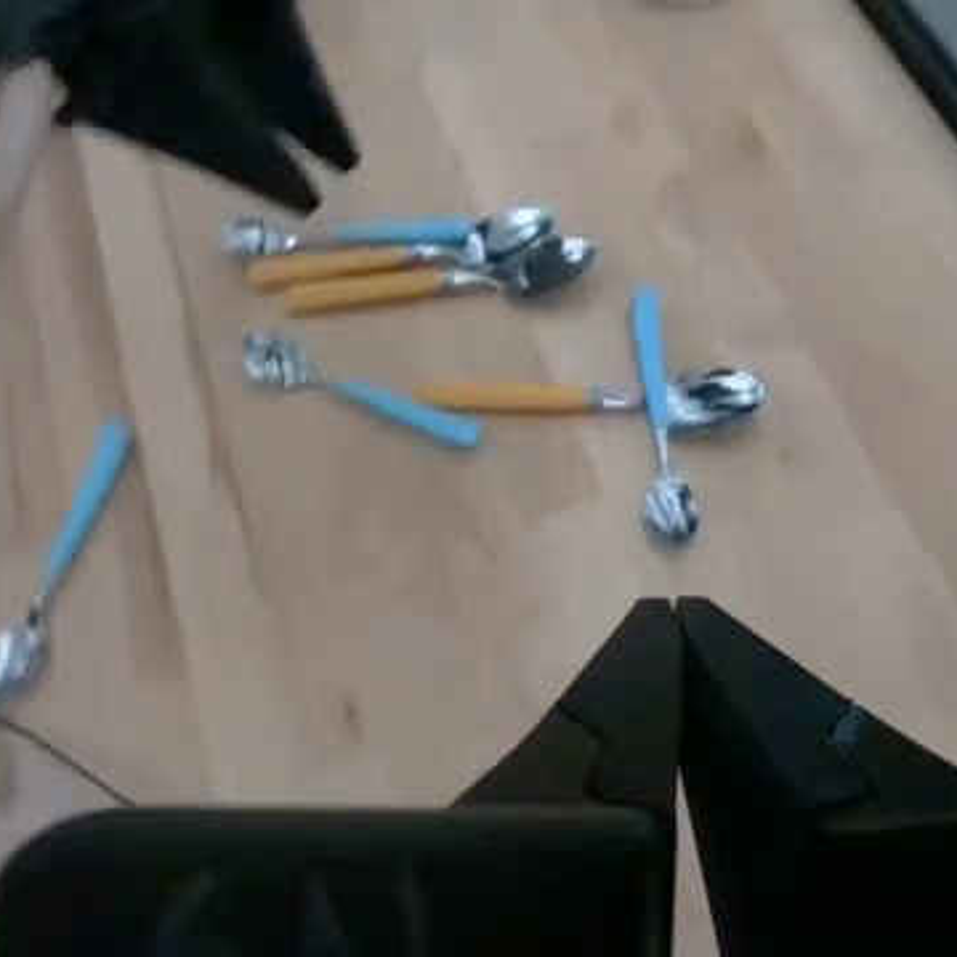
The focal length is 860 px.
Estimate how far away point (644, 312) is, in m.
0.495
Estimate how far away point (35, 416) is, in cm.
50.1
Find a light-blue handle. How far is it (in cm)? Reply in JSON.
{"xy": [112, 450], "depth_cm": 48.3}
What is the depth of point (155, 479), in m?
0.481
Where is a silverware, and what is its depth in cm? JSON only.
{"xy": [668, 503], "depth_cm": 44.6}
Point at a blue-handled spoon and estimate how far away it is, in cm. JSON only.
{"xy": [17, 649], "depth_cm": 43.7}
